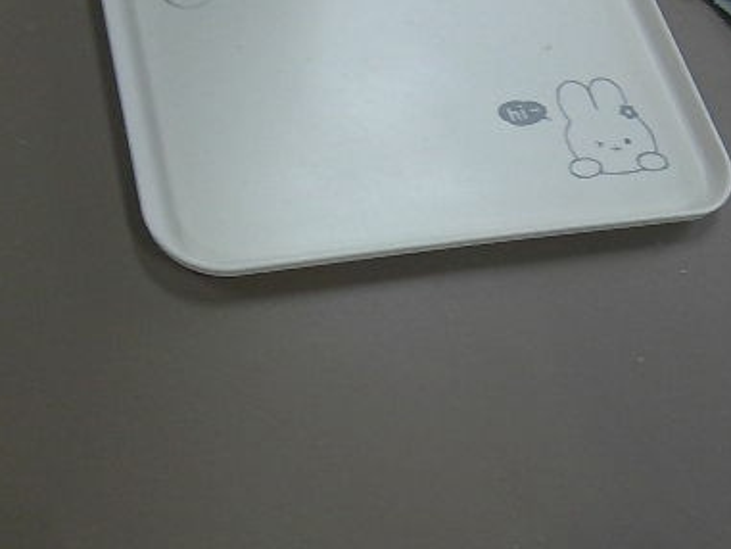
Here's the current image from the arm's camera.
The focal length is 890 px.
<question>Can you tell how far the spot at pixel 455,131 is from the camera, in millimetres?</question>
<answer>464 mm.</answer>
<question>What's the range from the camera to the spot at pixel 480,490, in millimetres?</question>
<answer>375 mm.</answer>
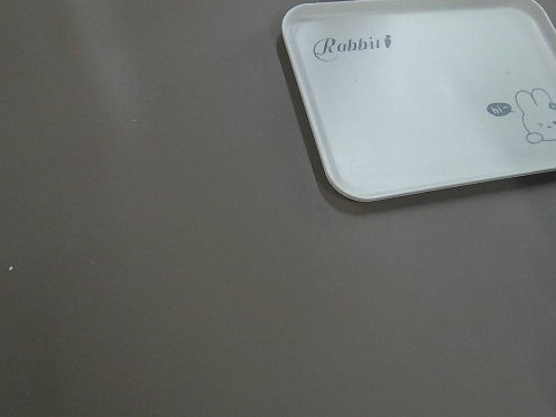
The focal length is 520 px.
<question>Can you tell how far the spot at pixel 48,11 is from the camera, in millimetres?</question>
<answer>492 mm.</answer>
<question>What's the range from the camera to the spot at pixel 323,3, in millimetres?</question>
<answer>541 mm.</answer>
